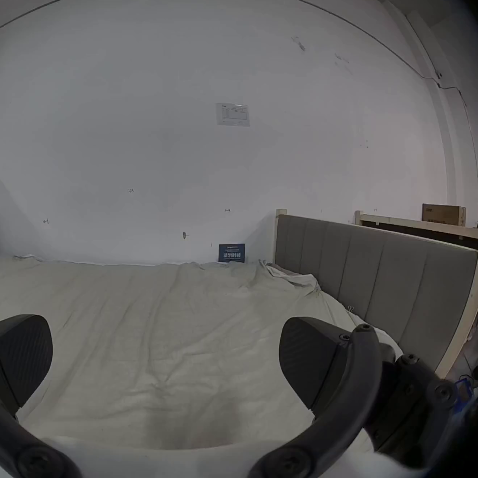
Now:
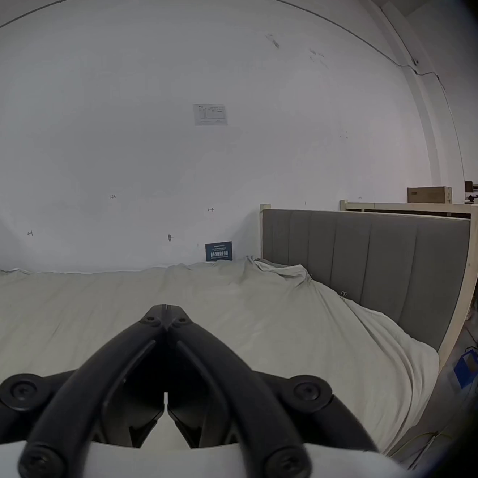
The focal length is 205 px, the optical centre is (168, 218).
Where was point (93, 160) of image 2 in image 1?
[113, 153]
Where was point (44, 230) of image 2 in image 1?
[60, 219]
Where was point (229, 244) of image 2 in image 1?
[242, 246]
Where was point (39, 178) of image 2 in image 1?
[58, 167]
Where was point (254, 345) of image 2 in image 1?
[259, 351]
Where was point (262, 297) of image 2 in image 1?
[271, 303]
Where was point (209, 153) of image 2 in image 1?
[229, 154]
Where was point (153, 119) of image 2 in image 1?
[175, 115]
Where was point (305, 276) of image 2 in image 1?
[314, 286]
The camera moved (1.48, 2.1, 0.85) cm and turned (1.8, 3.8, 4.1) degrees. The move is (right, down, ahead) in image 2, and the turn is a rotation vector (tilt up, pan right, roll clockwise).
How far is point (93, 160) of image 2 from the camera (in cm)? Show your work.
In image 1: (113, 153)
Lens distortion: too large to triangulate
Depth by eye ≈ 122.7 cm
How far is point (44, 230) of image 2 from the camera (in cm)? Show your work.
In image 1: (60, 219)
Lens distortion: too large to triangulate
Depth by eye ≈ 123.2 cm
